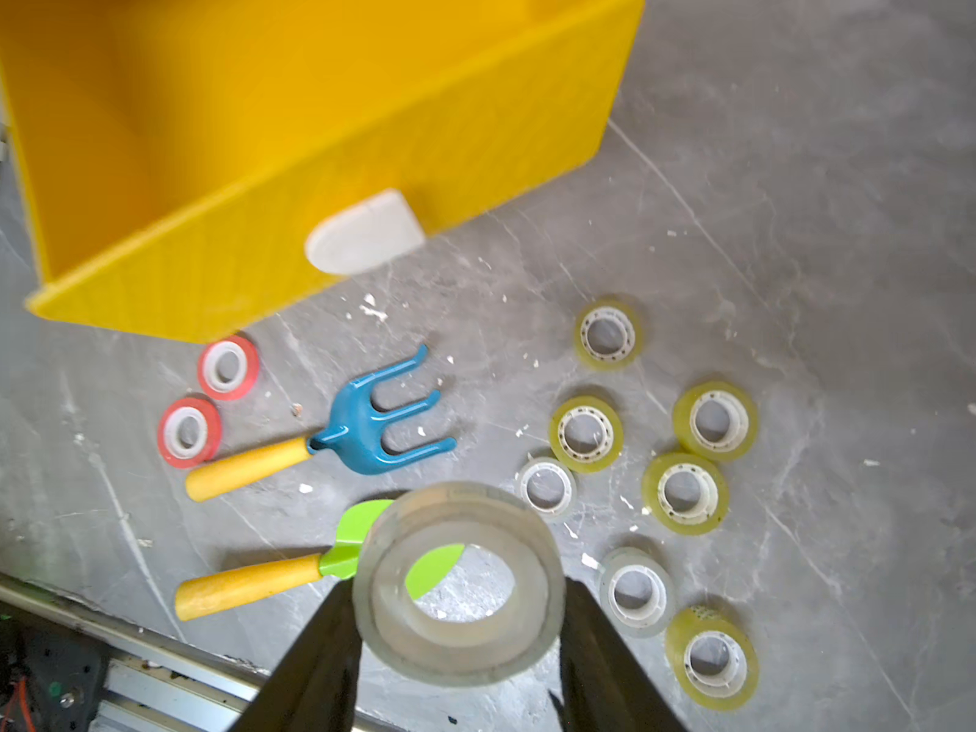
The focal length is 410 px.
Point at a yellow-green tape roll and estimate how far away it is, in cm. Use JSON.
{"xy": [718, 690], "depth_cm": 25.1}
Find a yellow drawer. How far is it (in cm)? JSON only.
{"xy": [210, 123], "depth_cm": 18.4}
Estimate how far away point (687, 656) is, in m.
0.255
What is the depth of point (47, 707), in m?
0.311
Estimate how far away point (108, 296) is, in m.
0.122
